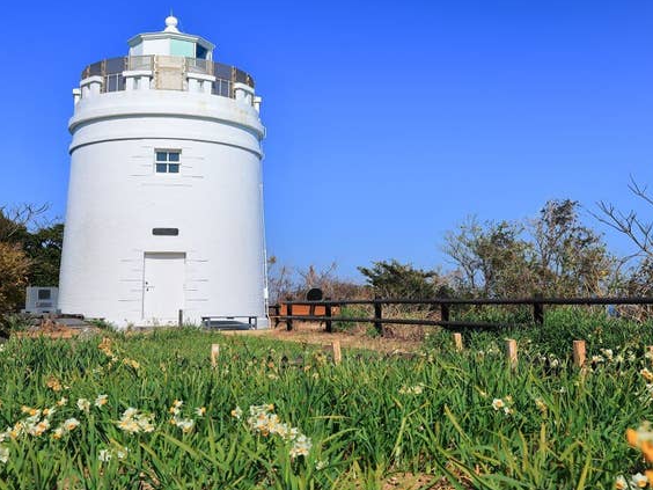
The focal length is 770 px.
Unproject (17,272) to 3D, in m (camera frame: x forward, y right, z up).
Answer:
(14.90, -5.73, -0.52)

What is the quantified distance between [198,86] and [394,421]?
2148cm

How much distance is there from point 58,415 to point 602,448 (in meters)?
3.07

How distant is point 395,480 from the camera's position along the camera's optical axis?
149 inches

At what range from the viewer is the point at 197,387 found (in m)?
4.94

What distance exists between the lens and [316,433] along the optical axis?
3778 millimetres

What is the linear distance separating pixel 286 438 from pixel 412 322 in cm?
1163

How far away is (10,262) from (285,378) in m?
10.6

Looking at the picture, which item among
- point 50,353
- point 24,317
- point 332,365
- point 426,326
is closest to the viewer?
point 332,365

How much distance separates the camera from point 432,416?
4308 millimetres

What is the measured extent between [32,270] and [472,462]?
99.0 ft

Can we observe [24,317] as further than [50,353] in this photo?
Yes

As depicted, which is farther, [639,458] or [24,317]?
[24,317]

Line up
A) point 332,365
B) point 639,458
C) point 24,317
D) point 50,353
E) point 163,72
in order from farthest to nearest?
point 163,72 > point 24,317 > point 50,353 > point 332,365 > point 639,458

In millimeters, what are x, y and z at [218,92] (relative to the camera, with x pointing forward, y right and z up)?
(24780, -3396, 4821)

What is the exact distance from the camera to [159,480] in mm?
3306

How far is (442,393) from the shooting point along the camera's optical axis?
4536mm

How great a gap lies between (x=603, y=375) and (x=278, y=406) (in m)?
2.04

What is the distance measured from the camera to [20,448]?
11.7ft

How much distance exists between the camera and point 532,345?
936 centimetres

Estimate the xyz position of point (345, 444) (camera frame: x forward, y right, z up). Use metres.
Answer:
(3.93, 0.10, -1.01)

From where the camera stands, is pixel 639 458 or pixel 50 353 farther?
pixel 50 353

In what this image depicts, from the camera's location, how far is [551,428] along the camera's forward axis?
382cm
